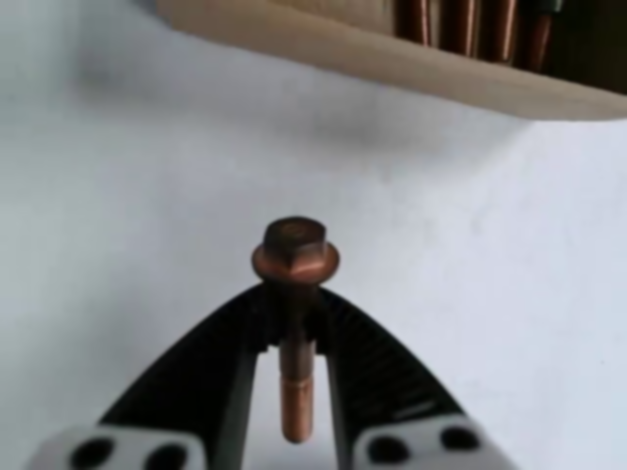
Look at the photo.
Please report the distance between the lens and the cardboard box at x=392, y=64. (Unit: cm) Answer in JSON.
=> {"result_cm": 17.1}
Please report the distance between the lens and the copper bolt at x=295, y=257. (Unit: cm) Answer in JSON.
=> {"result_cm": 11.1}
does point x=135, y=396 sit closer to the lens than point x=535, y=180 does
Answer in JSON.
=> {"result": true}
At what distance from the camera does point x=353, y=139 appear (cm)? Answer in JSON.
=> {"result_cm": 22.5}
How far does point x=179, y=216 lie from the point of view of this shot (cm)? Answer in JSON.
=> {"result_cm": 21.6}
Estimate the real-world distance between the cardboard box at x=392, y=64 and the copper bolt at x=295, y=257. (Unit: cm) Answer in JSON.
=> {"result_cm": 9.9}
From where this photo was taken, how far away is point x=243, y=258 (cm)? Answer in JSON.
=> {"result_cm": 22.5}
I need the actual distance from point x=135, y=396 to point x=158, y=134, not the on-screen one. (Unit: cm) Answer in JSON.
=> {"result_cm": 14.9}
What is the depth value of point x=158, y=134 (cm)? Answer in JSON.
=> {"result_cm": 20.8}
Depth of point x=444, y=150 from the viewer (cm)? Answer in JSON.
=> {"result_cm": 23.4}
